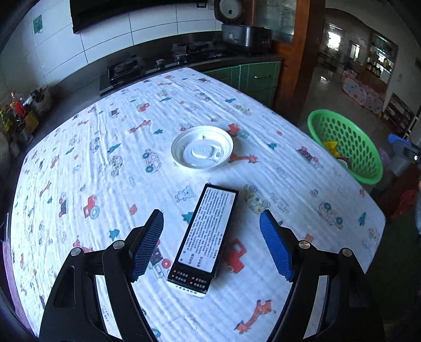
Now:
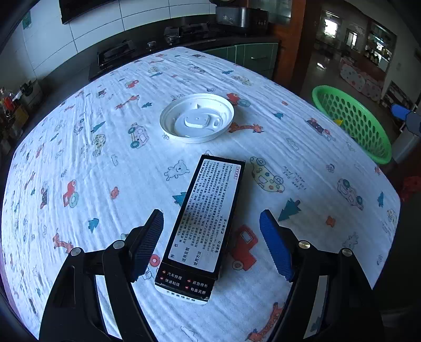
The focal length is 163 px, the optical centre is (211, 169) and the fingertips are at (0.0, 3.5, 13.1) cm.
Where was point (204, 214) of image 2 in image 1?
[205, 230]
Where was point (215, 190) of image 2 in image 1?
[214, 212]
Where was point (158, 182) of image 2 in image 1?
[170, 203]
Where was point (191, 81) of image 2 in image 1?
[197, 110]
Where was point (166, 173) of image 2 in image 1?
[177, 196]
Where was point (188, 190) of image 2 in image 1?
[194, 212]
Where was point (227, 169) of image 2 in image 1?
[224, 196]
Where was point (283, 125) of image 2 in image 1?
[275, 155]
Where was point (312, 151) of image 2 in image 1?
[298, 178]
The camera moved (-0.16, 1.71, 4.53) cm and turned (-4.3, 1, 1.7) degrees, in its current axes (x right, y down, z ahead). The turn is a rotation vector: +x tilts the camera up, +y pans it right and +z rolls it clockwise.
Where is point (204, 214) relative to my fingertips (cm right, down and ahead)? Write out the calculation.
In image 1: (205, 230)
Lens distortion: small
With the camera's turn undone = (205, 230) rotated by (4.3, -1, -1.7) degrees = (204, 217)
Shift in y = 217 - 214 = 3 px, too small to triangulate
Depth by eye ≈ 12.6 cm
Right of the camera = (x - centre x) * depth / focal length = (204 - 211) * 12.6 / 163 = -0.5 cm
Down from the camera = (y - centre y) * depth / focal length = (214 - 169) * 12.6 / 163 = 3.5 cm
Offset = (right, down, depth) - fingertips = (-0.5, 3.5, 12.6) - (0.0, 3.5, 13.1) = (-0.5, 0.0, -0.5) cm
If I closed now, would that point be between the fingertips? yes
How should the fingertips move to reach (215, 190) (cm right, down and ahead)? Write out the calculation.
In image 1: (214, 212)
Lens distortion: small
With the camera's turn undone = (214, 212) rotated by (4.3, -1, -1.7) degrees = (212, 199)
Shift in y = 199 - 190 = 9 px, too small to triangulate
Depth by eye ≈ 13.7 cm
Right of the camera = (x - centre x) * depth / focal length = (215 - 211) * 13.7 / 163 = 0.3 cm
Down from the camera = (y - centre y) * depth / focal length = (190 - 169) * 13.7 / 163 = 1.8 cm
Offset = (right, down, depth) - fingertips = (0.3, 1.8, 13.7) - (0.0, 3.5, 13.1) = (0.3, -1.7, 0.6) cm
If I closed now, would that point be between the fingertips? maybe
